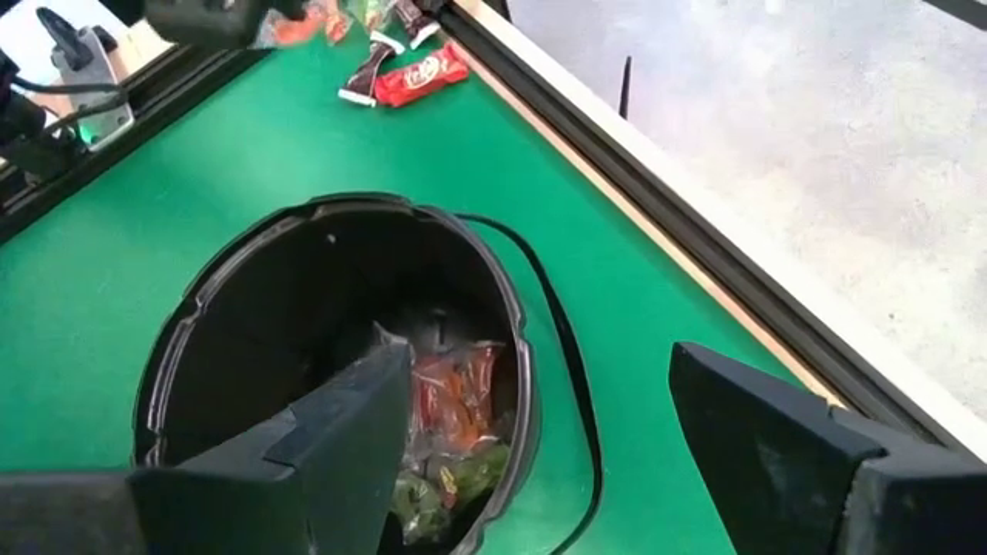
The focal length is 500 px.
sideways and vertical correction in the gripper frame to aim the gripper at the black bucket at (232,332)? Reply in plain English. Go 150 mm to the left and 61 mm down.
